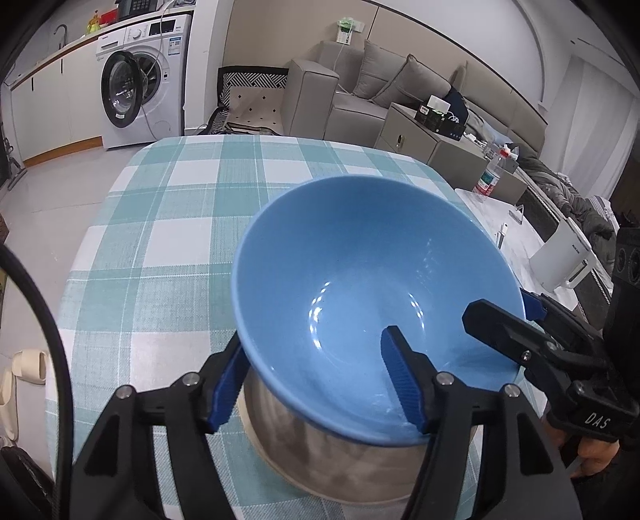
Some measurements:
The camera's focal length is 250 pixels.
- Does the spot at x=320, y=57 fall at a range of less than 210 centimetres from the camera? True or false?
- true
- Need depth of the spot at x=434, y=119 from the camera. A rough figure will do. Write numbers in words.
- sixty-nine centimetres
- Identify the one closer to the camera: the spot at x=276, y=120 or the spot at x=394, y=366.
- the spot at x=394, y=366
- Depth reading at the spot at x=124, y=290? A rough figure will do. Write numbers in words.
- nineteen centimetres
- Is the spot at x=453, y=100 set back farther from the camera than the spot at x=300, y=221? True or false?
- true
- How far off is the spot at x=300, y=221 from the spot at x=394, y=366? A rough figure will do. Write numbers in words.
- ten centimetres
